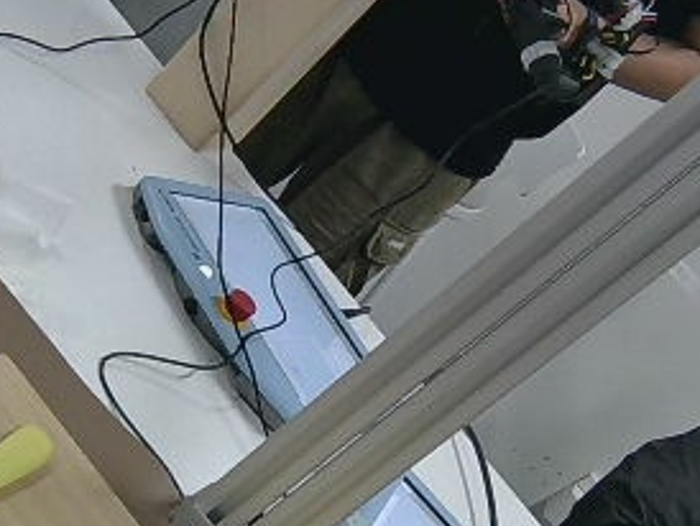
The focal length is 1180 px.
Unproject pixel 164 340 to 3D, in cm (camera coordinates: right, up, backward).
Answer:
(-16.0, -6.7, -101.9)

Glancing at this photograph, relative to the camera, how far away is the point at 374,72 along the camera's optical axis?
1.64 metres

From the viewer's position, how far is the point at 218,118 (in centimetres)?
132.4

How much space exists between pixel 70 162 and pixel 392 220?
684 millimetres

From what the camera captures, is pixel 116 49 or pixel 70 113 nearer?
pixel 70 113

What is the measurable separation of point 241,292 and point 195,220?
0.12 m

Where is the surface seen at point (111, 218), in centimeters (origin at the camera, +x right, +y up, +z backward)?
(-22.0, 4.1, -109.7)

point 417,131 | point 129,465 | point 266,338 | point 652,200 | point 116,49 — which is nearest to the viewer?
point 652,200

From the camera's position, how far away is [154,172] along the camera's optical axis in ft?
4.03

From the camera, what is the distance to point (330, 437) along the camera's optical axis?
2.072 feet

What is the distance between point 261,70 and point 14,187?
41.0 cm

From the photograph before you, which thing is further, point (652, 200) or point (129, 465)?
point (129, 465)

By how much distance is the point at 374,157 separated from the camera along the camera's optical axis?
65.20 inches

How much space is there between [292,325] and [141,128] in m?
0.29

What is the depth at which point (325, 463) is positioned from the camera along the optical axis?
639mm

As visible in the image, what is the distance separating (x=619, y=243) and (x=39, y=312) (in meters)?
0.51

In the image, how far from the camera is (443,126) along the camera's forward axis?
1626 millimetres

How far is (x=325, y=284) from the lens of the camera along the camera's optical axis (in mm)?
1297

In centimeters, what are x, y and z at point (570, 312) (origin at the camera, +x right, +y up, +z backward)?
(10.9, -2.5, -58.3)

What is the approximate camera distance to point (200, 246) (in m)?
1.13

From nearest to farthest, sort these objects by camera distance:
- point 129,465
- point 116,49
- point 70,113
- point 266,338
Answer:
point 129,465
point 266,338
point 70,113
point 116,49

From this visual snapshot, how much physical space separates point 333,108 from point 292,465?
3.555 feet

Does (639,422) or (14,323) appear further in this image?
(639,422)
